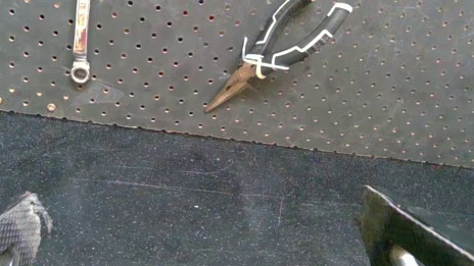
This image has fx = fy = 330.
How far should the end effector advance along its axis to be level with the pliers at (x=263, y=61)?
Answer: 23.5 cm along the approach axis.
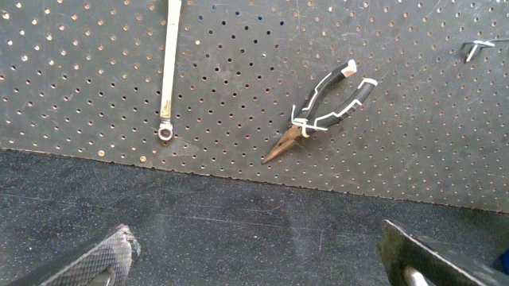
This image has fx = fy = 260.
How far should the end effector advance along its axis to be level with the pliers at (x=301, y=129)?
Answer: 23.0 cm along the approach axis.
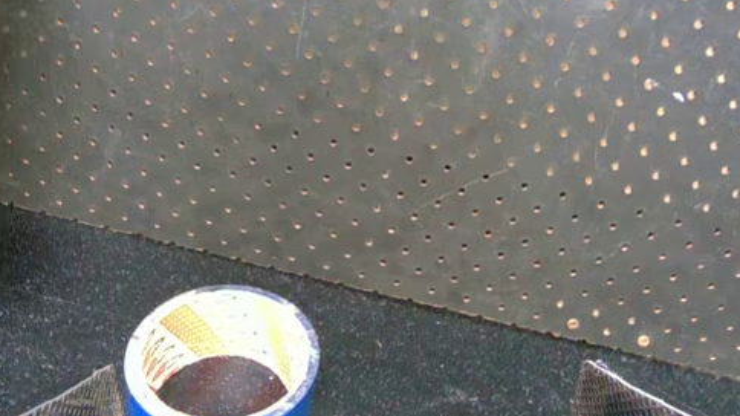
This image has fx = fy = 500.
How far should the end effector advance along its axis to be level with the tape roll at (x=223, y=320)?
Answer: 13.7 cm along the approach axis.
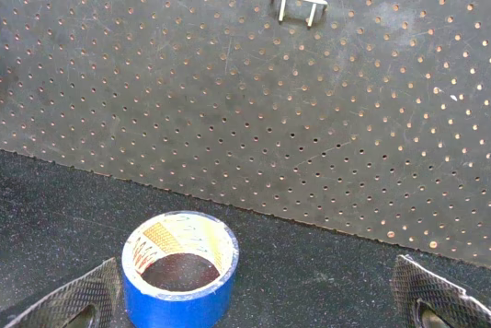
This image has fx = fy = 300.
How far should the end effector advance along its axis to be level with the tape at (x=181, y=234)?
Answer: 13.7 cm along the approach axis.
